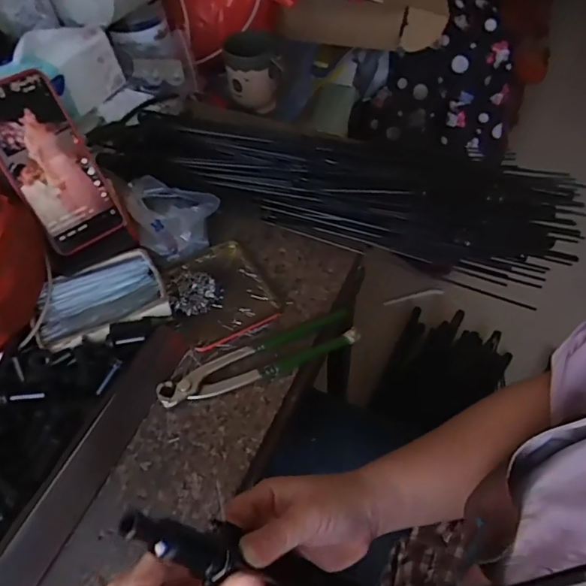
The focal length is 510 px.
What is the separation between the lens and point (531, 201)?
58.0cm

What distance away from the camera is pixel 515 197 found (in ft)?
1.897

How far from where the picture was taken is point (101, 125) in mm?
730

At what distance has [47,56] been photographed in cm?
64.4

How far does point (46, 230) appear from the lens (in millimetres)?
500

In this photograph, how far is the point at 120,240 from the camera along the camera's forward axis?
0.549m

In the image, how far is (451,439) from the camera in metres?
0.383

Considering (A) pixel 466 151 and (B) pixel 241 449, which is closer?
(B) pixel 241 449

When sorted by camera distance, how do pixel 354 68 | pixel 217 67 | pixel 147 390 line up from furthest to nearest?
pixel 354 68
pixel 217 67
pixel 147 390

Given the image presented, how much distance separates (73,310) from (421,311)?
1117 mm

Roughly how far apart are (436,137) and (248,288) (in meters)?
0.950

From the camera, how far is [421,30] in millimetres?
975

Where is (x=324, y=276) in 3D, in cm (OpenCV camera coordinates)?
(3.6, -1.8, 57.5)

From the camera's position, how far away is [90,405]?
0.470 metres

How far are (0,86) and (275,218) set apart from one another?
299 mm

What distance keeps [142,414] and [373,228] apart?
1.022 feet

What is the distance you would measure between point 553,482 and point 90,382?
38.2 centimetres

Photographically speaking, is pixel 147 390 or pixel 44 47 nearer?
pixel 147 390

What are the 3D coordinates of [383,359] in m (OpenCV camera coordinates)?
(0.258, 0.190, 1.460)

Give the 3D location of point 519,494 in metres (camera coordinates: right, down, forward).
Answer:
(0.126, 0.112, 0.285)

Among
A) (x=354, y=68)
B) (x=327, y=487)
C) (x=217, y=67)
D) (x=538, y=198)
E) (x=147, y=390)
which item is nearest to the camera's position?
(x=327, y=487)

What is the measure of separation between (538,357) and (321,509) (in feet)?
4.123

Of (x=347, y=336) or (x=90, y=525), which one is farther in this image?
(x=347, y=336)
